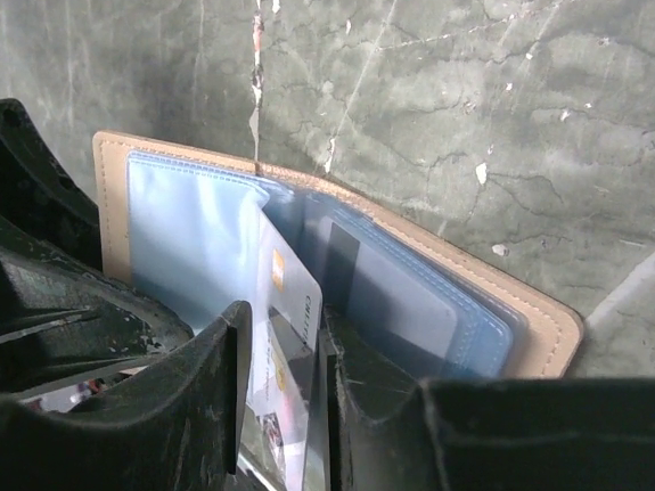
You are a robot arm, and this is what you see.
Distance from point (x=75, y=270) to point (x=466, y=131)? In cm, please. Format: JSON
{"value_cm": 13.2}

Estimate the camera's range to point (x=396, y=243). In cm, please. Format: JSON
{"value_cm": 13.3}

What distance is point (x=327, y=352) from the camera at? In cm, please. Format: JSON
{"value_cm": 10.6}

